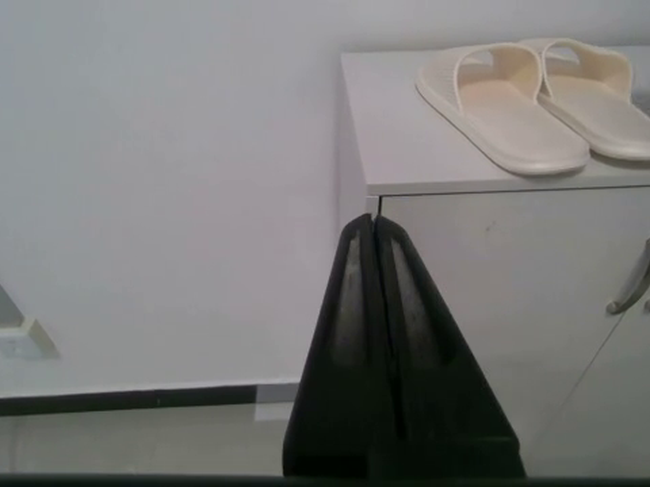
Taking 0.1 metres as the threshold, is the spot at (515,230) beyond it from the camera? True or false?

true

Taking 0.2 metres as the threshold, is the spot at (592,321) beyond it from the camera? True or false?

true

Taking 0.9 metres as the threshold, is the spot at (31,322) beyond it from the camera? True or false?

false

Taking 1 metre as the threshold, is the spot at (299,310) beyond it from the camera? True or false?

false

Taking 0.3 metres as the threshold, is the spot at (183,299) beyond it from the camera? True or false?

true

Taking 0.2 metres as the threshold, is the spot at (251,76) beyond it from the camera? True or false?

true

